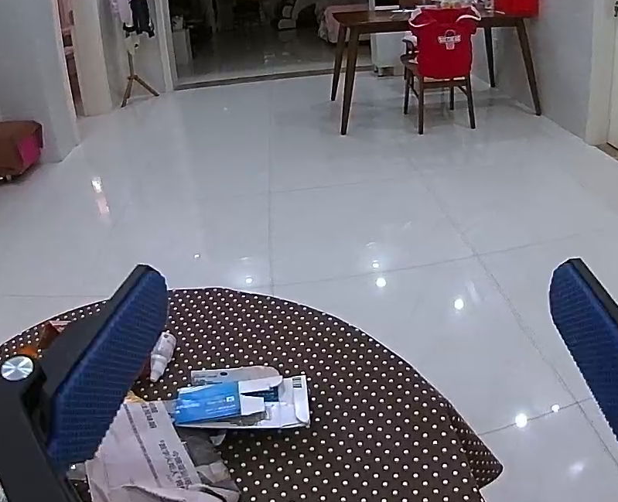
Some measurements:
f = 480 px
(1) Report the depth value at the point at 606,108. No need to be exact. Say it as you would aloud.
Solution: two hundred forty-two centimetres
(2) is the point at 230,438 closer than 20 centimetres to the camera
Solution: no
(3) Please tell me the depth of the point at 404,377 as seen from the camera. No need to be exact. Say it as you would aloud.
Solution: forty-six centimetres
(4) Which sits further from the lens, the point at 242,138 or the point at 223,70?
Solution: the point at 223,70
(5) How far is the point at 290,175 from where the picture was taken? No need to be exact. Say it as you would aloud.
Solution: two hundred sixty-one centimetres
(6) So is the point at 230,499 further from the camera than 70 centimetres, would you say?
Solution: no
